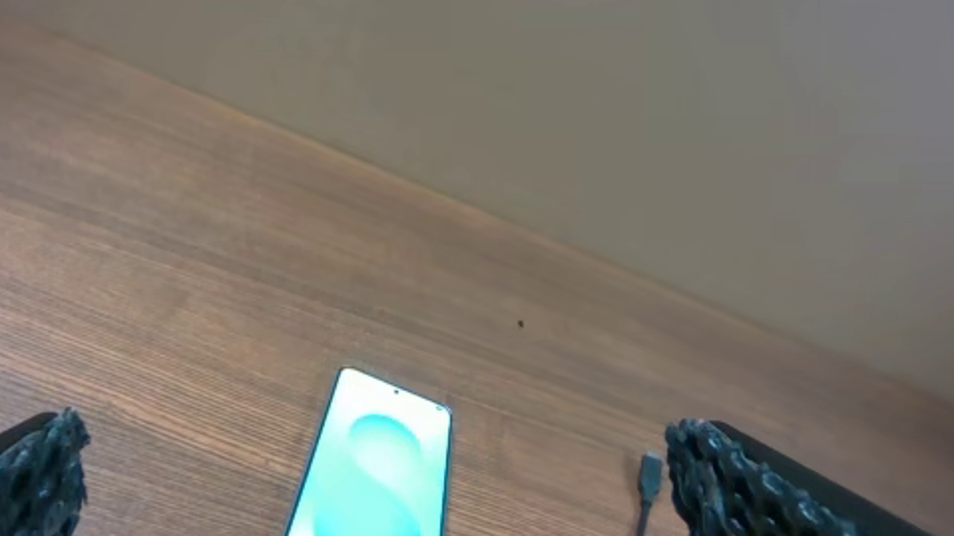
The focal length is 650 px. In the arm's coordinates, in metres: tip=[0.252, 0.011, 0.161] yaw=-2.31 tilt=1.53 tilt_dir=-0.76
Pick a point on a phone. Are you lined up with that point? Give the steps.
Phone: pixel (369, 515)
Where the gripper would land if it went straight down: below the picture
Offset right in the picture ≈ 0.061 m
Offset up in the picture ≈ 0.123 m
Picture right, in the arm's axes = (cos(yaw), sin(yaw)) = (cos(-2.31), sin(-2.31)) = (-0.674, -0.739)
Picture up, in the arm's axes = (-sin(yaw), cos(yaw)) = (0.739, -0.674)
Move = offset right × picture right + offset up × picture up = 0.061 × (-0.674, -0.739) + 0.123 × (0.739, -0.674) = (0.050, -0.128) m
Goal = tip + move = (0.252, 0.011) + (0.050, -0.128) = (0.302, -0.117) m
Length of the move = √(0.050² + (-0.128)²) = 0.137 m
Lined up (within 0.02 m)? 0.137 ≥ 0.02, so no
